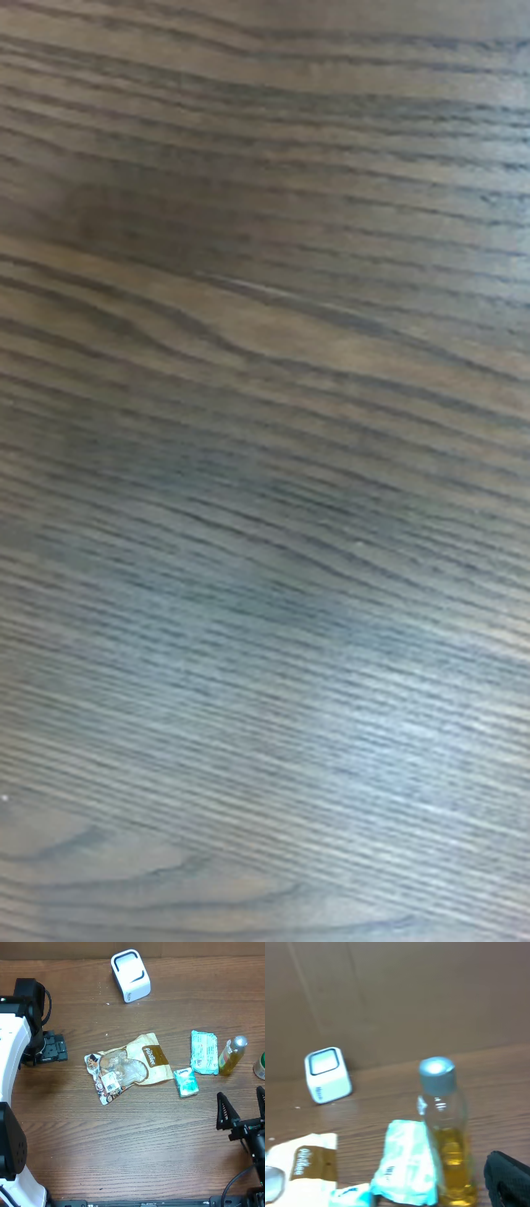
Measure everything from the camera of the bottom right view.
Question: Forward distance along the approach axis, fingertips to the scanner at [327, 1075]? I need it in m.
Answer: 0.411

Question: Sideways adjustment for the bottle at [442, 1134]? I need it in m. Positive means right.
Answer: +0.065

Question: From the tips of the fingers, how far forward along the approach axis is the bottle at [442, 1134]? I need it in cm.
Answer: 10.2

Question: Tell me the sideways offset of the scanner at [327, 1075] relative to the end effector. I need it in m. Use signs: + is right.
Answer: -0.097

